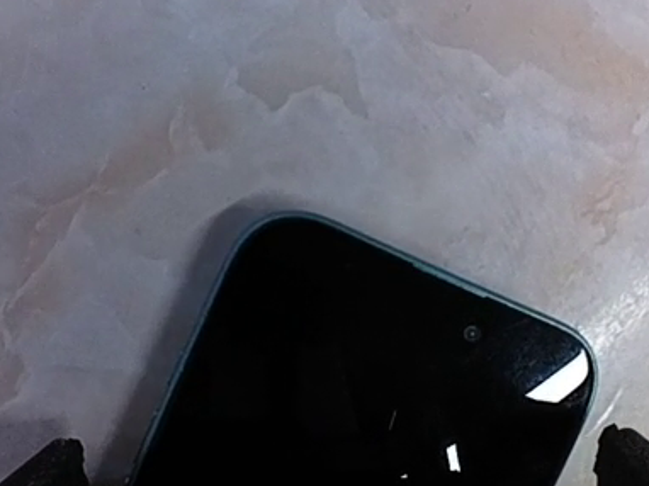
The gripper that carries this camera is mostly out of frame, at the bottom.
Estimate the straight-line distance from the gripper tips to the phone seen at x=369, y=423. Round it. About 1 cm.
